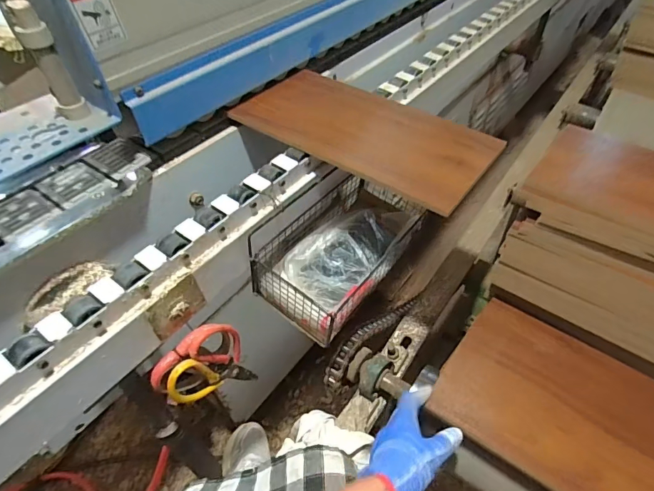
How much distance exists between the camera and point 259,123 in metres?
0.589

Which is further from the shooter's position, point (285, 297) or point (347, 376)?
point (347, 376)

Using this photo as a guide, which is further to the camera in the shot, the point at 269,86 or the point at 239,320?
the point at 239,320

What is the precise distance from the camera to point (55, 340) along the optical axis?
15.12 inches

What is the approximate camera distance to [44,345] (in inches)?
15.01

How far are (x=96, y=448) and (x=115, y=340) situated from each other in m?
1.003

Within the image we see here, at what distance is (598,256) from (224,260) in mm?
450

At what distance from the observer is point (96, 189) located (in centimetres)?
51.8

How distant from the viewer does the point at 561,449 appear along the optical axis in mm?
450

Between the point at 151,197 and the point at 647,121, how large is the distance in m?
1.111

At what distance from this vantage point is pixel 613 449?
1.477ft

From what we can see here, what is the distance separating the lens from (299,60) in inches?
26.44

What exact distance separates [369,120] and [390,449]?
408mm

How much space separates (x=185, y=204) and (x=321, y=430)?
380mm

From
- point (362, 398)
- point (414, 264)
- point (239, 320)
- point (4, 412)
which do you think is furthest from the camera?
point (414, 264)

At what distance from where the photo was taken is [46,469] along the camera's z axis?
1.138m

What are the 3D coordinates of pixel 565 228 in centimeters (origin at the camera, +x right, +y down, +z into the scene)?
(29.0, -2.0, 47.5)

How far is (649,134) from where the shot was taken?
93.9 cm

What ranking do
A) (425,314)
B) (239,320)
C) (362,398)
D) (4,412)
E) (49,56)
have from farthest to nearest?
(239,320), (425,314), (362,398), (49,56), (4,412)

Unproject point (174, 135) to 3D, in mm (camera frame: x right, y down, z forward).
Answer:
(-197, -144, 561)

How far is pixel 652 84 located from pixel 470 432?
1397mm

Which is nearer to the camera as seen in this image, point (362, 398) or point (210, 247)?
point (210, 247)

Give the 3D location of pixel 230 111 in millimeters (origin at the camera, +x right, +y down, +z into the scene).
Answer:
(-134, -190, 600)
